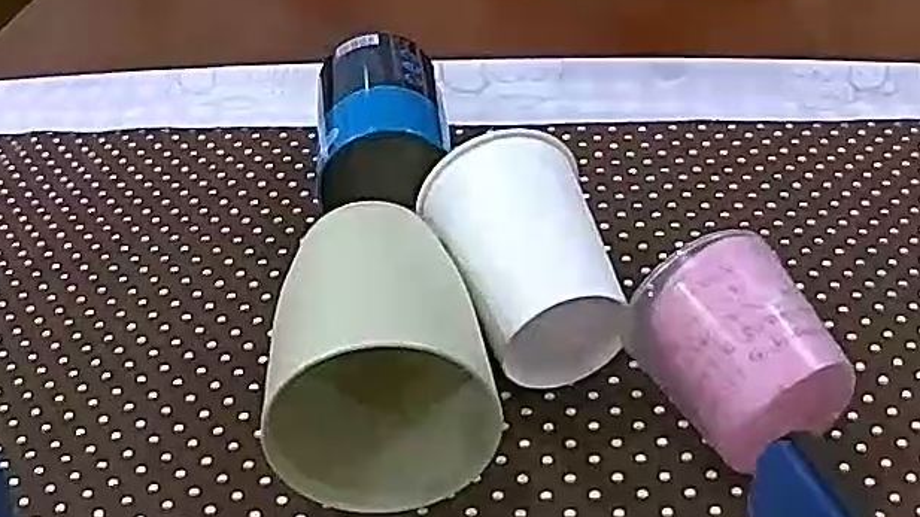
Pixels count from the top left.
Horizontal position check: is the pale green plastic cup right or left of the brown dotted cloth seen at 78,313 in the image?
right
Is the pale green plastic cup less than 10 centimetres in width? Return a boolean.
True
